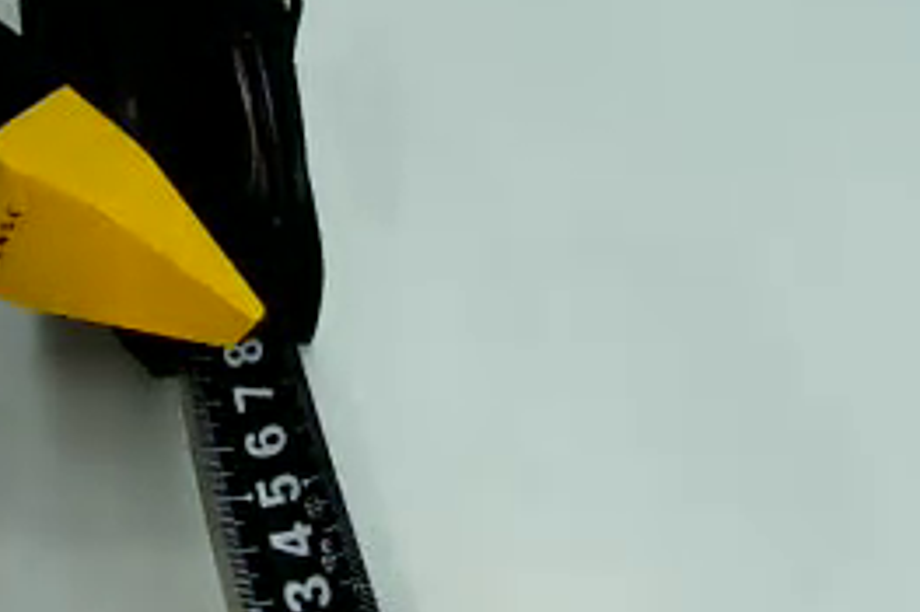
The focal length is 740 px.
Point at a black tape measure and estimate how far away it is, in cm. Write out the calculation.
Position in the image: (295, 575)
Edges: (224, 578), (351, 539)
Span in the image = sqrt((351 - 224)^2 + (578 - 539)^2) = 133 px
Real span: about 2.2 cm
Depth = focal length * real span / span in the image = 740 * 2.2 / 133 = 12.2 cm
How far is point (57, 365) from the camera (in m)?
0.161
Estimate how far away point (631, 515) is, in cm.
14.4
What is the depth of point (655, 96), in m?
0.198
